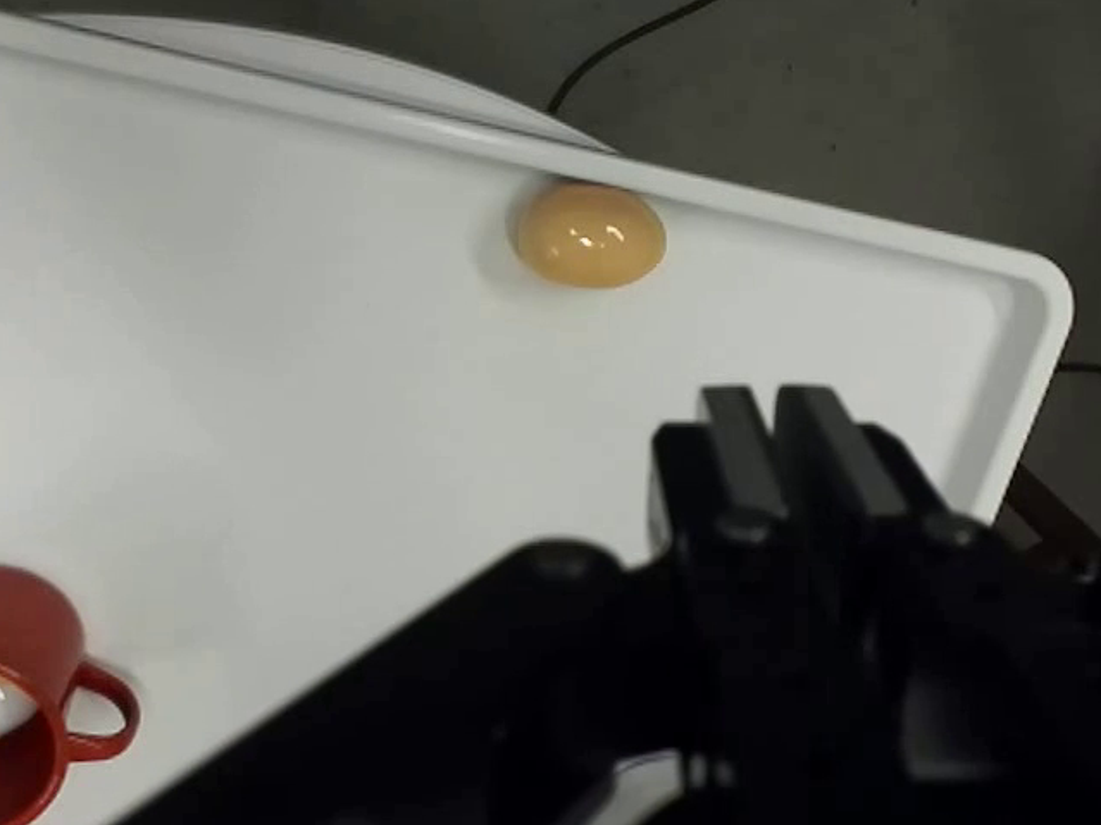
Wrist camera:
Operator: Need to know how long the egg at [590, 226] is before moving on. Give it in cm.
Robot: ~6.5 centimeters
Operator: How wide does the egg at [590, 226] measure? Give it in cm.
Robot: ~4.4 centimeters
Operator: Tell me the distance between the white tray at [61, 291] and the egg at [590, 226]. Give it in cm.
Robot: ~23.1 centimeters
